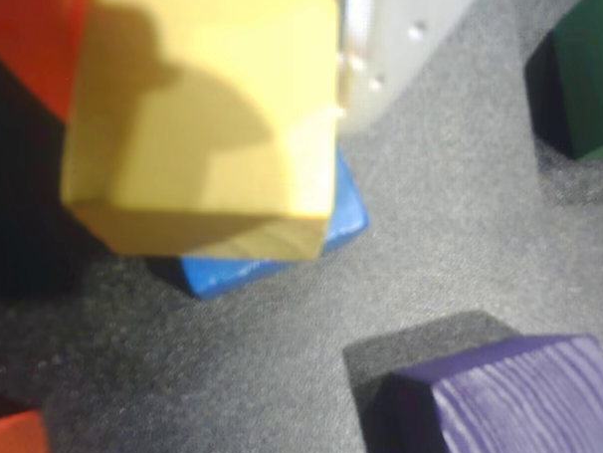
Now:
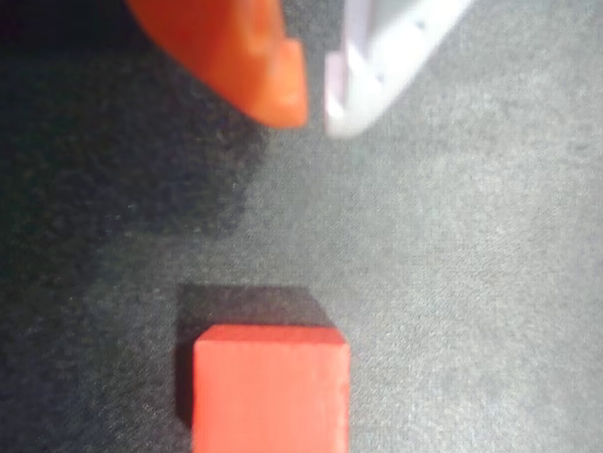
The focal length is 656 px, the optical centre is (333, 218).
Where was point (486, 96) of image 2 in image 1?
moved
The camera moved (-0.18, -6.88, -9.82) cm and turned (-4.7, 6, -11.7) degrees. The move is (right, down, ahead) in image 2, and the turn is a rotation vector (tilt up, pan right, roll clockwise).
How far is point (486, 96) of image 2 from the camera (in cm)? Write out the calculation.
Same point in image 1: it moved, so can't triangulate
Depth ≈ 5.7 cm
